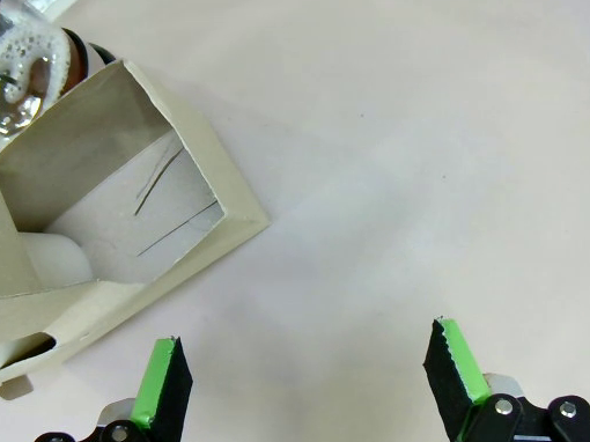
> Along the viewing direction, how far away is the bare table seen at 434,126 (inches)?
9.2 in
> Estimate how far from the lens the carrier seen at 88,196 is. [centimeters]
25.5 cm
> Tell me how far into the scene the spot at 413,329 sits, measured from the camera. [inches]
8.9 in
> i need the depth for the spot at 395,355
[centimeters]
22.5 cm
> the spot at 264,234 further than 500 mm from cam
no
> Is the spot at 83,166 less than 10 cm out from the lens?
no
